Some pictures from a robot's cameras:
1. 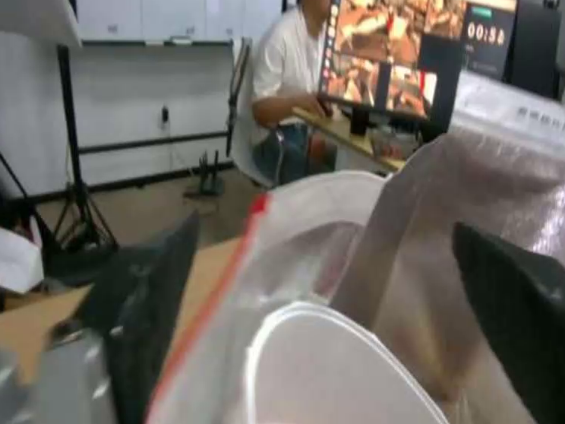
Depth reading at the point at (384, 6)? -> ~4.3 feet
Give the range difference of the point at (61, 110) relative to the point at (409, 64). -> ~4.2 feet
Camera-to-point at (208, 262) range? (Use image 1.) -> ~2.4 feet
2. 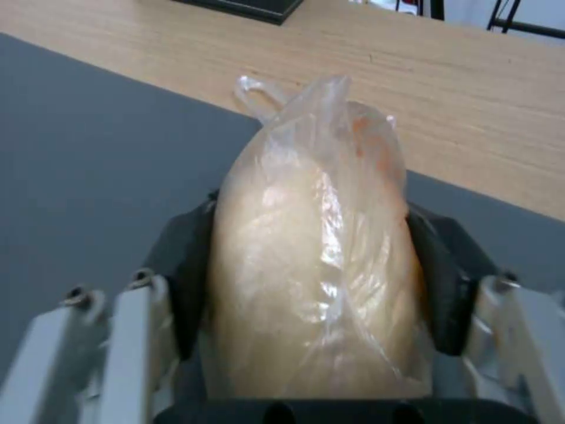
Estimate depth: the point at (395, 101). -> ~0.7 feet
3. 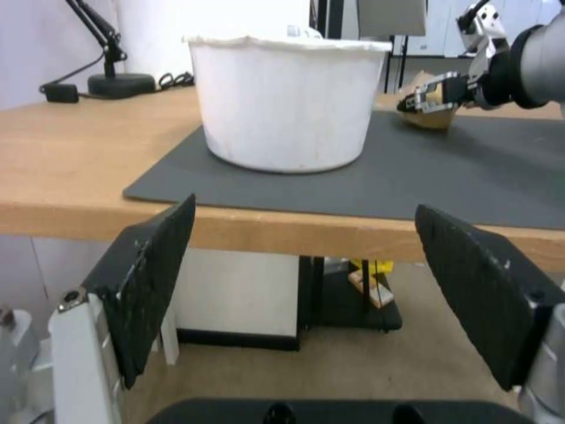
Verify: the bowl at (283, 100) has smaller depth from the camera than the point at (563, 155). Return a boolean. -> true
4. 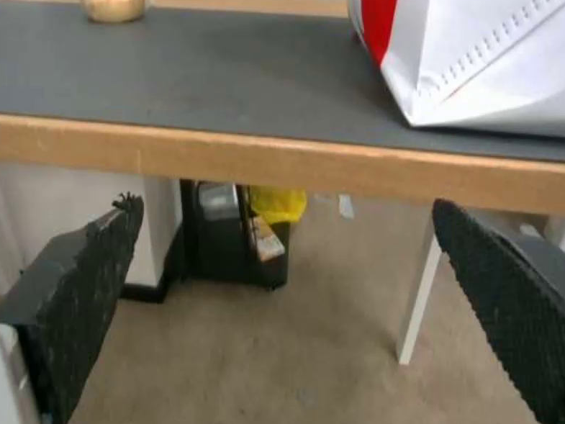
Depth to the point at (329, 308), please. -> ~4.0 feet
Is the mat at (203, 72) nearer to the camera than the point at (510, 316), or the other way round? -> the point at (510, 316)
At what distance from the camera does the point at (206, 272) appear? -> ~4.0 feet
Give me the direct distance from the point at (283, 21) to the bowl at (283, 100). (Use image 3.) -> ~2.1 feet
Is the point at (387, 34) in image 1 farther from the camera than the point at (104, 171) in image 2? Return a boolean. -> true
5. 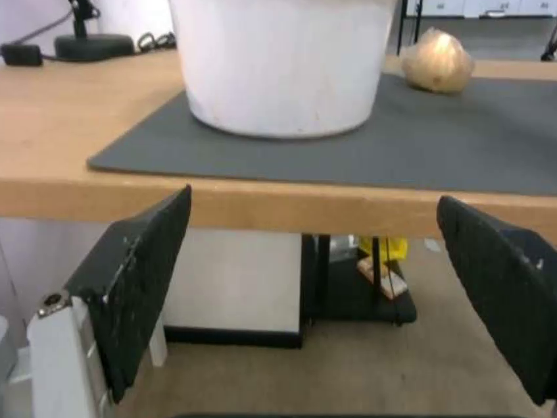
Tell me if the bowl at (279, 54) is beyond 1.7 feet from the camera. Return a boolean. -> false
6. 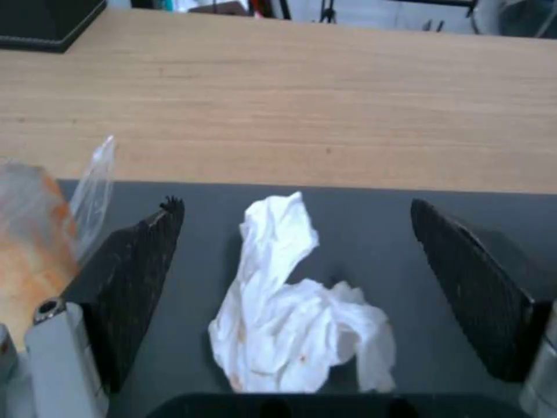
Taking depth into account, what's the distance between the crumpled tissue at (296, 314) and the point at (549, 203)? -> ~0.7 feet
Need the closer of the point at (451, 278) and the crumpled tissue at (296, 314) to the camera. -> the point at (451, 278)
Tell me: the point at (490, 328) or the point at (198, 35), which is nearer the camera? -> the point at (490, 328)
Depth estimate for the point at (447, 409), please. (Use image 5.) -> ~3.2 feet
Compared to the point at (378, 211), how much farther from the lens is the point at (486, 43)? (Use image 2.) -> ~0.7 feet
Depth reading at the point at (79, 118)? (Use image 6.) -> ~0.7 feet
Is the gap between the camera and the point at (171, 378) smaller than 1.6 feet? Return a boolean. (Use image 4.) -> false
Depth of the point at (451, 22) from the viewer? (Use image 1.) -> ~4.2 feet
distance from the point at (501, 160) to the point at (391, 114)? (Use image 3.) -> ~0.8 feet
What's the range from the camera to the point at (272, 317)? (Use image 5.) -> ~3.7 feet
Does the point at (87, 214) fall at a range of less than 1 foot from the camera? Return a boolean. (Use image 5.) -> true
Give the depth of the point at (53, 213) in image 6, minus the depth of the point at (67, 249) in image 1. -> -6.4 feet
